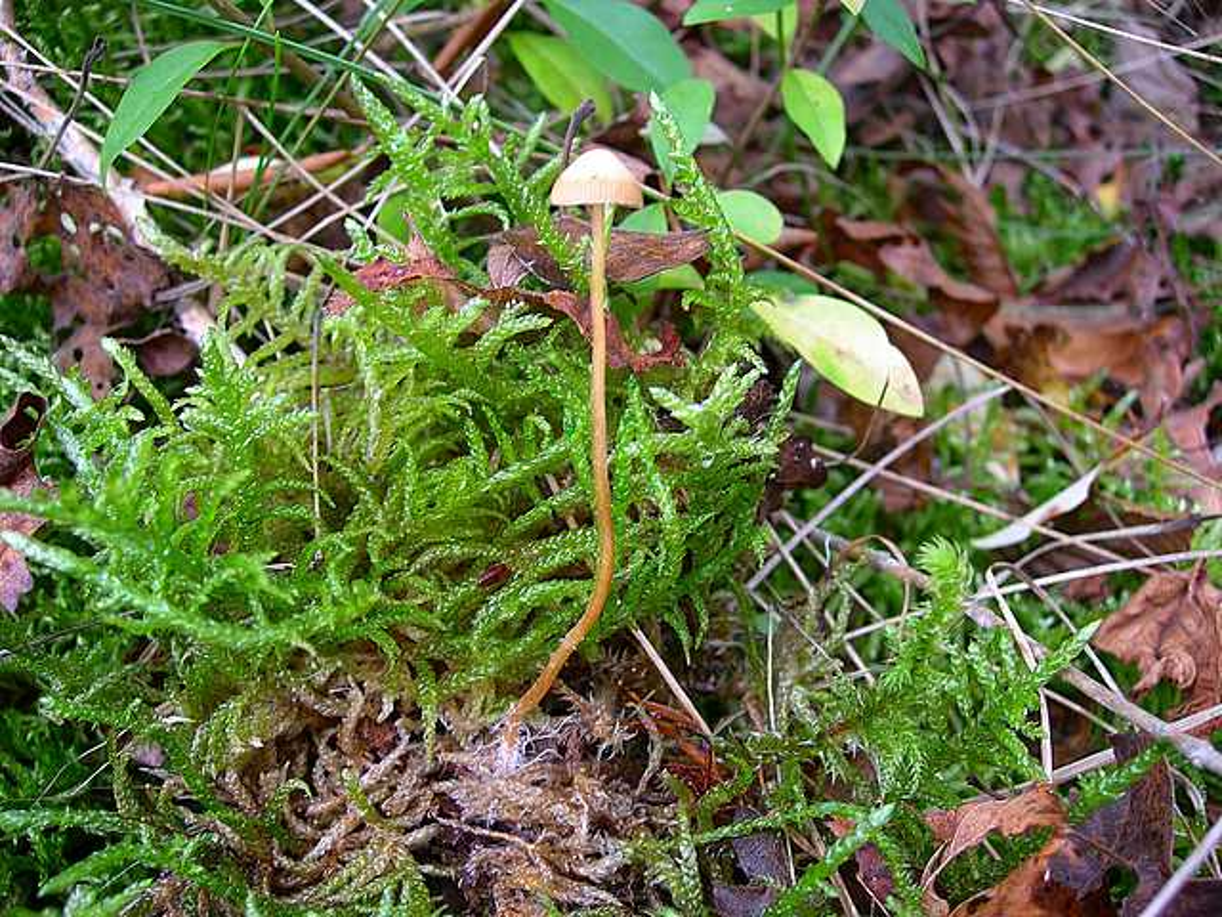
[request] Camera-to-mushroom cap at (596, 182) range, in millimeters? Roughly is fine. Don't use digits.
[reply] One hundred eighty-five millimetres.
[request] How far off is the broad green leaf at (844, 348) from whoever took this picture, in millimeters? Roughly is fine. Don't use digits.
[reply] Two hundred thirty-six millimetres.
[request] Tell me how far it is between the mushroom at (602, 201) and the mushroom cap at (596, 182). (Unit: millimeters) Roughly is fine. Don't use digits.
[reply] Two millimetres.
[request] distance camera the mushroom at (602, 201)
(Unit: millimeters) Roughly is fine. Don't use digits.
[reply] One hundred eighty-six millimetres.
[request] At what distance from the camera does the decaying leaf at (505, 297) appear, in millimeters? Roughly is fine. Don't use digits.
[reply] Two hundred thirteen millimetres.
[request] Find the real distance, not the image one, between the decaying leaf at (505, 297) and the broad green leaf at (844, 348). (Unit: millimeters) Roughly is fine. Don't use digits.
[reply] Fifty-three millimetres.
